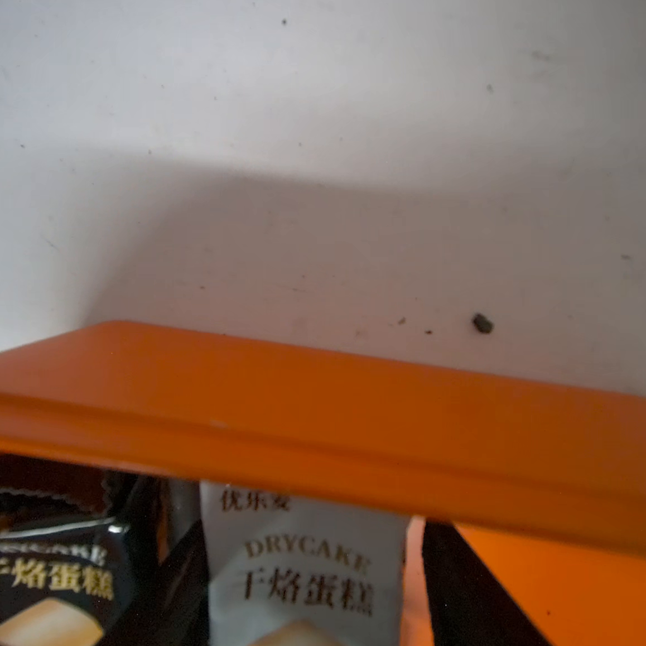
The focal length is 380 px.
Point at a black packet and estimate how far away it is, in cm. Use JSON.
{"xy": [58, 525], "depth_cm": 8.0}
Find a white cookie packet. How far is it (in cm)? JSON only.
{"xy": [303, 557], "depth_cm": 7.3}
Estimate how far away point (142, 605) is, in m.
0.067
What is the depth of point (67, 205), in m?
0.100
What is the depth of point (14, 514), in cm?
8.0
